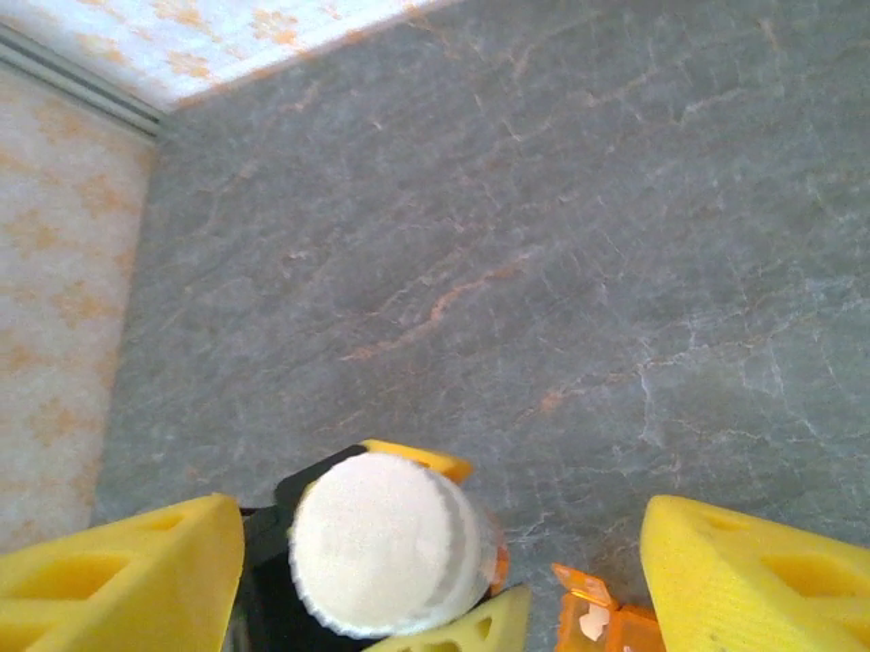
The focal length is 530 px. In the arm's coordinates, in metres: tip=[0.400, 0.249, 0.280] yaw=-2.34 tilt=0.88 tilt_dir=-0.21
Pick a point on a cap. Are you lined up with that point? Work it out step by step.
Cap: pixel (381, 544)
Where the gripper would land if it went straight down: (680, 479)
Offset right in the image ≈ -0.031 m
Offset up in the image ≈ -0.009 m
Image right, in the arm's axes = (cos(yaw), sin(yaw)) = (cos(-2.34), sin(-2.34)) = (-0.696, -0.718)
Image up, in the arm's axes = (-sin(yaw), cos(yaw)) = (0.718, -0.696)
Move = offset right × image right + offset up × image up = -0.031 × (-0.696, -0.718) + (-0.009) × (0.718, -0.696) = (0.015, 0.029) m
New position = tip + move = (0.400, 0.249) + (0.015, 0.029) = (0.415, 0.278) m
Length of the move = √(0.015² + 0.029²) = 0.033 m
Lined up (within 0.02 m)? 0.033 ≥ 0.02, so no
